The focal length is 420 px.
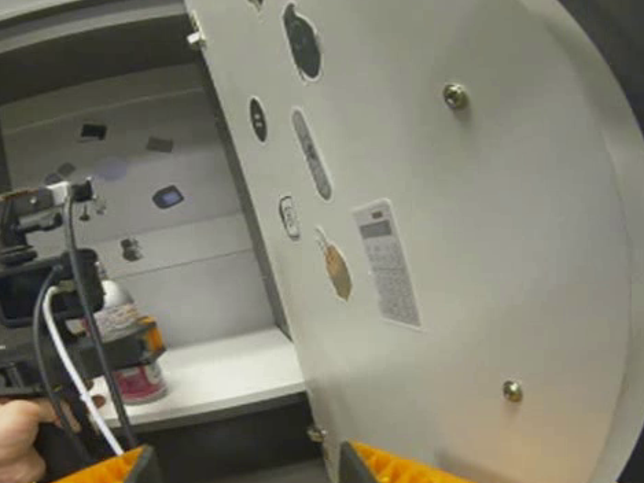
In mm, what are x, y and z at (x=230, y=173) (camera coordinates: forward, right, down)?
(762, -167, -148)

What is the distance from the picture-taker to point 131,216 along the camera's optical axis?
2.280 feet

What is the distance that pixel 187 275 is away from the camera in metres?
0.74

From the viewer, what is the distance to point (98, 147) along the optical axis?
2.153ft

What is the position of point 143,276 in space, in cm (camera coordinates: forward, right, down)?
(71.1, -32.4, 6.7)

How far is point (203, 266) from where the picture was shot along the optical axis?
29.72 inches

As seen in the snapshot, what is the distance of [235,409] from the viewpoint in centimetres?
45.6

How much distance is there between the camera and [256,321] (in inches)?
31.41

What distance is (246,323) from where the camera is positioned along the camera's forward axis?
2.595 ft

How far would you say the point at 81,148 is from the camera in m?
0.64

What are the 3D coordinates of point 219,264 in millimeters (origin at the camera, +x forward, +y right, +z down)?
(766, -192, 47)

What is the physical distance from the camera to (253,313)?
0.80 metres
